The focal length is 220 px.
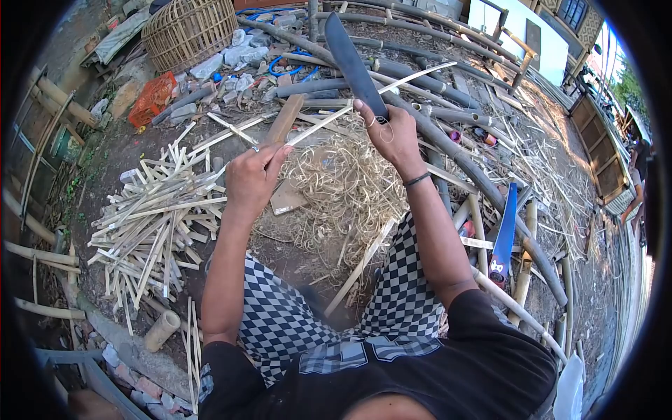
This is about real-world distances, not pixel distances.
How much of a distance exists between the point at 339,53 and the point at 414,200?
0.266m

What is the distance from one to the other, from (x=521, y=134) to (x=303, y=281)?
1.639 metres

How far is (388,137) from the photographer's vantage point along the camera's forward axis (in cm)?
31.3

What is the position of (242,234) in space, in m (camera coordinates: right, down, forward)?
(-0.137, 0.042, 0.305)

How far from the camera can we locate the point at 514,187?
0.667 m

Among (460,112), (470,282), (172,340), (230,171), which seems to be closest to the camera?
(230,171)

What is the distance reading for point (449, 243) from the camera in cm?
32.5

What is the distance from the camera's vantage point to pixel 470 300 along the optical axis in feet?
0.898

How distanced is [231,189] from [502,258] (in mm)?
990

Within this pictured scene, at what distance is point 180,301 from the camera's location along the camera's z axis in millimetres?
639

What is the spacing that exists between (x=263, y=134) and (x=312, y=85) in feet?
1.257

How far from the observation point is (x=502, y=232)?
2.267 feet

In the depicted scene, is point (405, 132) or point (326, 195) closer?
point (405, 132)

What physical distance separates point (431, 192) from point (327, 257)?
485 mm

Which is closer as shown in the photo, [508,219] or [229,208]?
[229,208]

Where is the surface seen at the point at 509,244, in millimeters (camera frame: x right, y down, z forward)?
(754, 162, 680)

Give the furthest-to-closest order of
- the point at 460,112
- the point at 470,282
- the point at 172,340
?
the point at 460,112 → the point at 172,340 → the point at 470,282

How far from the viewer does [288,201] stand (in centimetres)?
78.5

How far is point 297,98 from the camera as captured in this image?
888 millimetres

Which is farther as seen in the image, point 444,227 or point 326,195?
point 326,195

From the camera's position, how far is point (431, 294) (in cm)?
39.1

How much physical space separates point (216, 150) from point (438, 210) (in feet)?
3.113

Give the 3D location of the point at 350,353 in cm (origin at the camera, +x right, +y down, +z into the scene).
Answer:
(2.7, 22.6, 27.5)
